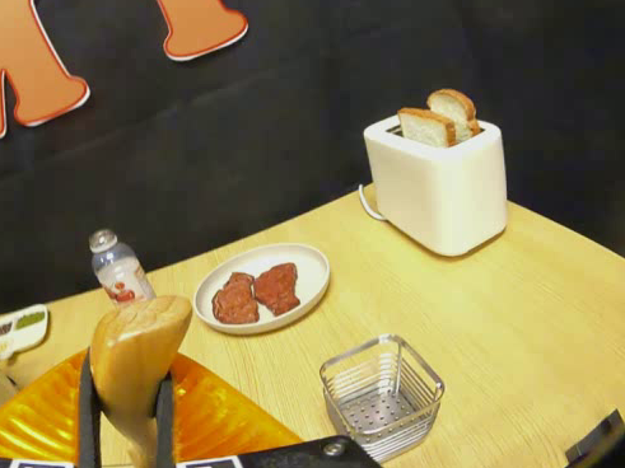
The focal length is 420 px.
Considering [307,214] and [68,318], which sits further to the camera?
[307,214]

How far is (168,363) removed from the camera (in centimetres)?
11.8

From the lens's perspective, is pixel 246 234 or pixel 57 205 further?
pixel 246 234

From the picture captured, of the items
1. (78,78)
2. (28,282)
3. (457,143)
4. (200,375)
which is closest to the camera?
(200,375)

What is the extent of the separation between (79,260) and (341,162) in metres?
0.58

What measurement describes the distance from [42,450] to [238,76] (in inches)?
28.76

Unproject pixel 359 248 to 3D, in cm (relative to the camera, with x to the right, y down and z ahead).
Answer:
(7.6, 2.7, 65.0)

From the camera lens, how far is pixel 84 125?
2.022 feet

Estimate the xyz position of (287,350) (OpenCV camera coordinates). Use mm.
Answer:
(-19, 157, 480)

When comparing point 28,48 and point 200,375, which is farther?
point 28,48

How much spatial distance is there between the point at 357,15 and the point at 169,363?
79.9 centimetres

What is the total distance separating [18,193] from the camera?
619 mm

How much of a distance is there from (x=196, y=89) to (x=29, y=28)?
13.22 inches

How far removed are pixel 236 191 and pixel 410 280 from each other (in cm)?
40.8

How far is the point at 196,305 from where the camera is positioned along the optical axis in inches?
22.39

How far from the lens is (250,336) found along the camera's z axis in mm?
518

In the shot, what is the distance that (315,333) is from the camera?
49.6cm

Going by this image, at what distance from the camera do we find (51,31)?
0.51m

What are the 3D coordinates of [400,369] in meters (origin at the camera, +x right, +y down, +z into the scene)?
(0.097, 0.143, 0.369)

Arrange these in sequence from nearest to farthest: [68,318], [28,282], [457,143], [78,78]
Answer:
1. [457,143]
2. [78,78]
3. [68,318]
4. [28,282]

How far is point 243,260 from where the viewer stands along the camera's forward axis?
2.213 ft

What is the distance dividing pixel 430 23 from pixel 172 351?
0.90 meters

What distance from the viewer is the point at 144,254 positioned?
77.2 cm
